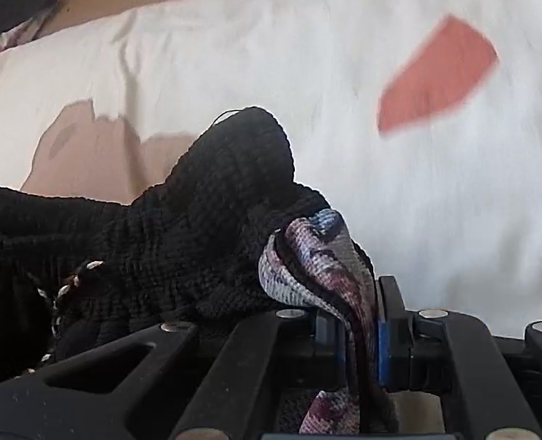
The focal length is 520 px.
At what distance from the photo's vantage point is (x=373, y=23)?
306 mm

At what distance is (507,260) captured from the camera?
0.211m

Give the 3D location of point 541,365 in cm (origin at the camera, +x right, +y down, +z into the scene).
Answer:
(4.2, 2.4, 7.5)

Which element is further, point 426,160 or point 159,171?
point 159,171

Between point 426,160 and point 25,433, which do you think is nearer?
point 25,433

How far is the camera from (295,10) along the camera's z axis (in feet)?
1.136

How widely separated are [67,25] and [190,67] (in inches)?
11.17

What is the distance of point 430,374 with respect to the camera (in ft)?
0.307

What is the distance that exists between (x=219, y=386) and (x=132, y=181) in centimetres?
28.2

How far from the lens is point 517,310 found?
0.656 feet

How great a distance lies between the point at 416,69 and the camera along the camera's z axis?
0.276 metres

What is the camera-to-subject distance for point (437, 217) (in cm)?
23.6

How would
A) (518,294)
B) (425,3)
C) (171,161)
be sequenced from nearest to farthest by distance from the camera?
1. (518,294)
2. (425,3)
3. (171,161)

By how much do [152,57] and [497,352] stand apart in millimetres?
370

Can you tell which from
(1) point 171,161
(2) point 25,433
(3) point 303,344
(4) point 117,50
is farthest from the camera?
(4) point 117,50

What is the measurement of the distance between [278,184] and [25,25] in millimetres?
570

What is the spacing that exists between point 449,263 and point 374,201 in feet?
0.166

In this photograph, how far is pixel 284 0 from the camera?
359 mm

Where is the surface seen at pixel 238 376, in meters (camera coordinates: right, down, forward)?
(-0.005, 0.023, 0.078)

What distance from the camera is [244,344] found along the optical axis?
0.090 m

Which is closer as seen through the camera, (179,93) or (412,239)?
(412,239)

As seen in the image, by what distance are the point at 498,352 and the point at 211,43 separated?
0.336 m

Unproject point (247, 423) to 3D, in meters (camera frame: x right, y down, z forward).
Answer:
(-0.004, 0.026, 0.066)
